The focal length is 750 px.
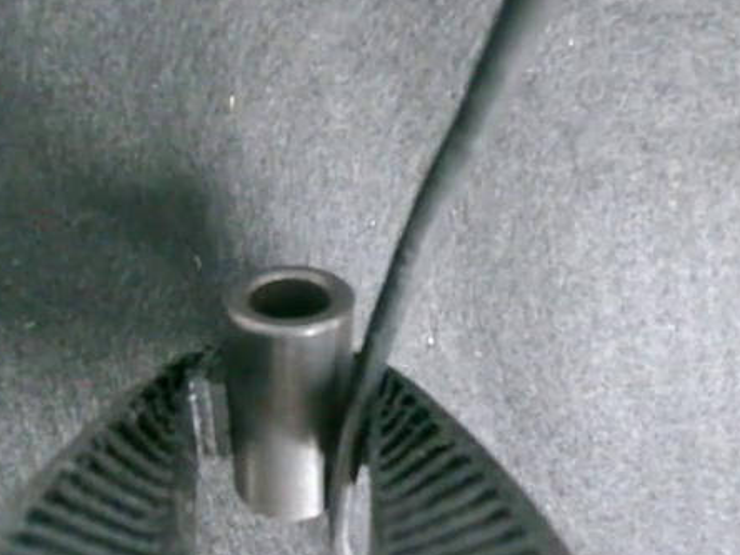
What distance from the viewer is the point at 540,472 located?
174mm

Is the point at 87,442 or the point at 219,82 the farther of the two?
the point at 219,82

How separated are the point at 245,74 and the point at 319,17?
0.058 feet

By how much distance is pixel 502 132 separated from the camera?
0.506ft

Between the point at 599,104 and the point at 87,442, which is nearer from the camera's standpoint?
the point at 87,442

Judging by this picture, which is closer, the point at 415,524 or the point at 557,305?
the point at 415,524

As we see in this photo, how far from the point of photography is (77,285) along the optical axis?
0.151 m

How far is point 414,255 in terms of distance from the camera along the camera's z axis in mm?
125

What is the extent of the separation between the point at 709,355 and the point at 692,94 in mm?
56

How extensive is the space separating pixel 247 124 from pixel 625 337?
92 mm

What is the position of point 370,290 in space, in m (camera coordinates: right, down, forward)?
(0.000, 0.003, 0.159)

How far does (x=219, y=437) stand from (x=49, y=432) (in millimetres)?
60

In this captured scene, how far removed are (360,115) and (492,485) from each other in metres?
0.081

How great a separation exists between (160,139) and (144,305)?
0.114 ft

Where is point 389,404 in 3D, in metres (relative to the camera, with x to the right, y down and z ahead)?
(0.003, 0.019, 0.115)

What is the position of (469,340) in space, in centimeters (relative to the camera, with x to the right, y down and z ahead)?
(2.1, 1.3, 16.5)

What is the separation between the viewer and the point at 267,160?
0.149m

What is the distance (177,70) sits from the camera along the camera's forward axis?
0.143 m

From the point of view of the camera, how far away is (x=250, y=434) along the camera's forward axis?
11.5 cm

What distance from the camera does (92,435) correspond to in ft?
0.324

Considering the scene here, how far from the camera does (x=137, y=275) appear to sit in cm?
15.2
